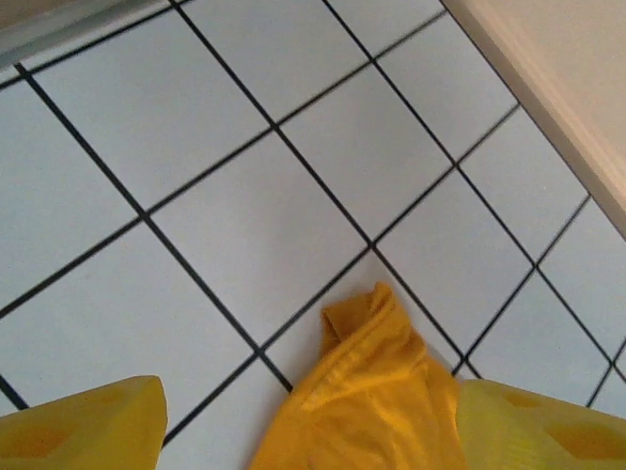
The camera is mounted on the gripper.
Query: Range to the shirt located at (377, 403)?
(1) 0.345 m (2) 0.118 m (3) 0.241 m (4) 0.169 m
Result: (3) 0.241 m
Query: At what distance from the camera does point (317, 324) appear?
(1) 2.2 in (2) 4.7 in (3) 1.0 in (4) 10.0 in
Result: (4) 10.0 in
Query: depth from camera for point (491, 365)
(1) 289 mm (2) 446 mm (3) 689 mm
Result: (1) 289 mm
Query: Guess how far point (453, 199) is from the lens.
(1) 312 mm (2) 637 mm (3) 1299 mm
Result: (1) 312 mm
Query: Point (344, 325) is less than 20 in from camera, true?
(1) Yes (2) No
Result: (1) Yes
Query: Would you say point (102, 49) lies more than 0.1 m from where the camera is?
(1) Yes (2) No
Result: (1) Yes
